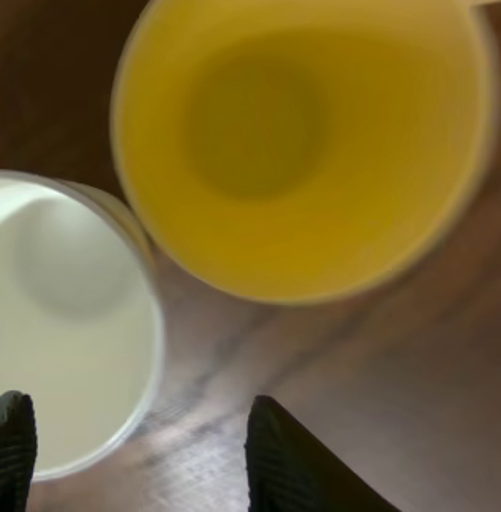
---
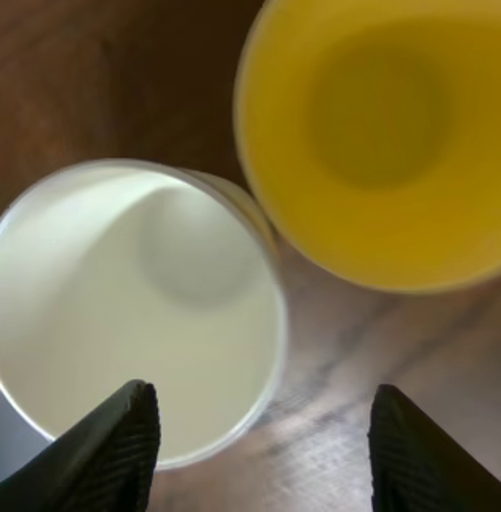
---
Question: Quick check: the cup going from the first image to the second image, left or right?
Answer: right

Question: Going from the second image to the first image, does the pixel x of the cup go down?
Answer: yes

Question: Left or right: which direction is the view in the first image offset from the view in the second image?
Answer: right

